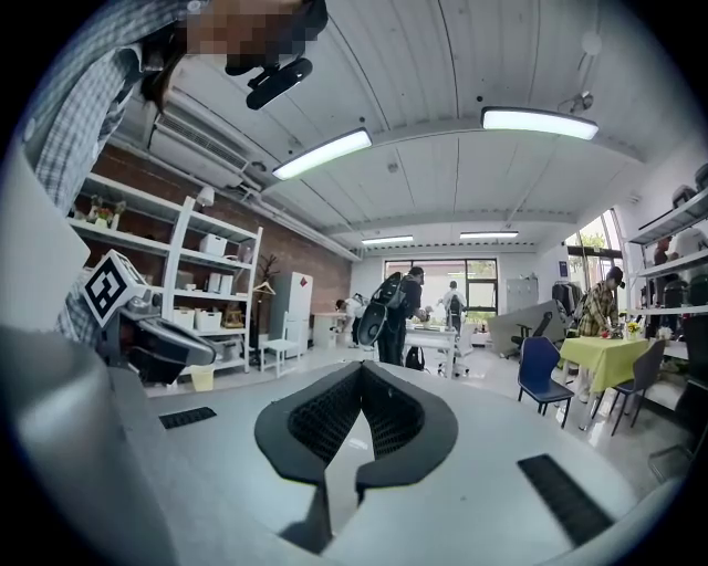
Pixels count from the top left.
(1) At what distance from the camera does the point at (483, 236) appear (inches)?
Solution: Approx. 110.3in
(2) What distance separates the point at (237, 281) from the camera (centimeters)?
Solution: Approx. 234.4cm
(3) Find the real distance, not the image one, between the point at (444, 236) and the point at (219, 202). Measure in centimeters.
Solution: Approx. 484.8cm
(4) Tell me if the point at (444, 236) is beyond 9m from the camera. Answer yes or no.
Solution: No
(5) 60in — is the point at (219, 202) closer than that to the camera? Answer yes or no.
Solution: No
